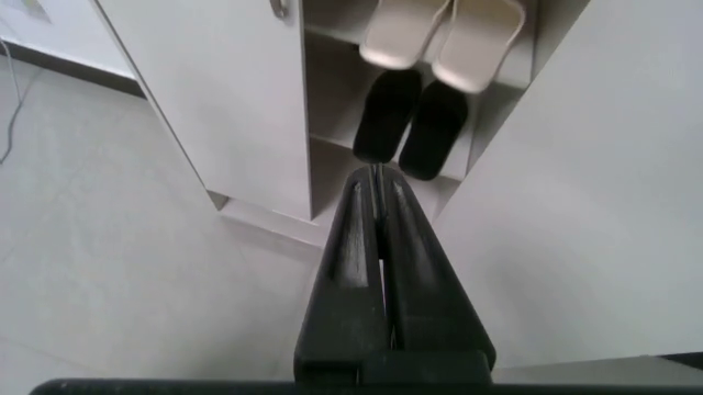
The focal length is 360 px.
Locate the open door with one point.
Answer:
(594,198)

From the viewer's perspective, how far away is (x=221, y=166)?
2.552 ft

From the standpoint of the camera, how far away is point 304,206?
805 millimetres
